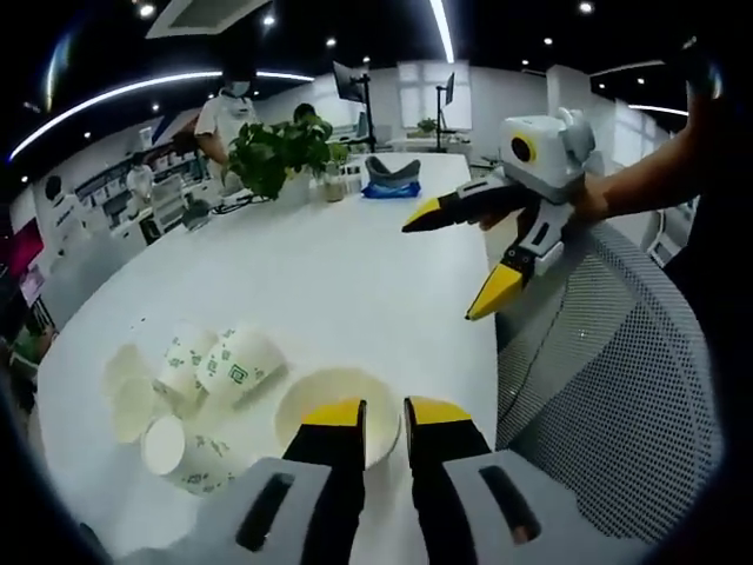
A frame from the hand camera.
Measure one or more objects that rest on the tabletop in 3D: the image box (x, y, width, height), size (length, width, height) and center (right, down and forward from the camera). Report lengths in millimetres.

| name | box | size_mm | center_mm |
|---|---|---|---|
| white paper cup | [196, 325, 89, 78] | [86, 41, 66] | [-135, 92, 213] |

